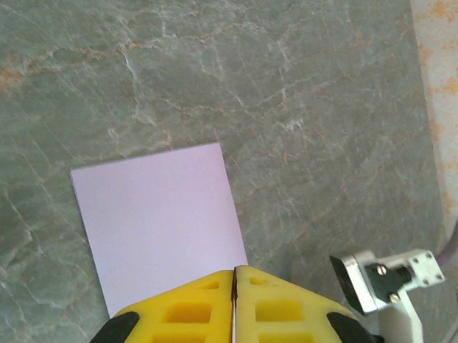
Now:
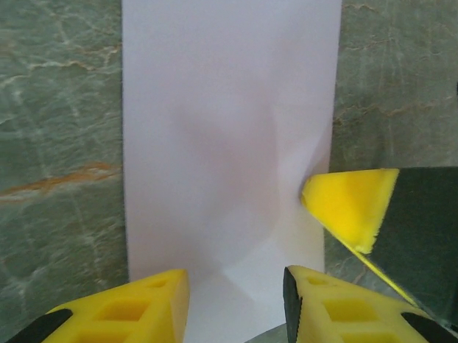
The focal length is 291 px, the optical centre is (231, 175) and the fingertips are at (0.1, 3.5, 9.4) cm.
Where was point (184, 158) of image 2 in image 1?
out of view
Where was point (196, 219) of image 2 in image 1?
out of view
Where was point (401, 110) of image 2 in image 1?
[302, 233]
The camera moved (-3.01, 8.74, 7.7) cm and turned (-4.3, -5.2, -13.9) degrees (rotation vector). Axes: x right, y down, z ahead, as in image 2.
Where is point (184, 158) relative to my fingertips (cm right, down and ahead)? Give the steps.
Match in image 1: out of view, so can't triangulate
Depth ≈ 10.3 cm
Right of the camera = (x − centre x) × depth ÷ focal length = (184 − 231) × 10.3 ÷ 291 = -1.7 cm
Down from the camera = (y − centre y) × depth ÷ focal length = (158 − 175) × 10.3 ÷ 291 = -0.6 cm
From the fingertips = (right, down, depth) − fingertips = (-1.7, -0.6, 10.3) − (0.1, 3.5, 9.4) = (-1.8, -4.1, 0.9) cm
Would closing now pinch that exact spot? no
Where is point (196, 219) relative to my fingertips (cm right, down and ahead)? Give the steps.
Match in image 1: out of view, so can't triangulate
Depth ≈ 10.8 cm
Right of the camera = (x − centre x) × depth ÷ focal length = (196 − 231) × 10.8 ÷ 291 = -1.3 cm
Down from the camera = (y − centre y) × depth ÷ focal length = (219 − 175) × 10.8 ÷ 291 = 1.6 cm
From the fingertips = (right, down, depth) − fingertips = (-1.3, 1.6, 10.8) − (0.1, 3.5, 9.4) = (-1.4, -1.9, 1.4) cm
Would closing now pinch that exact spot? no
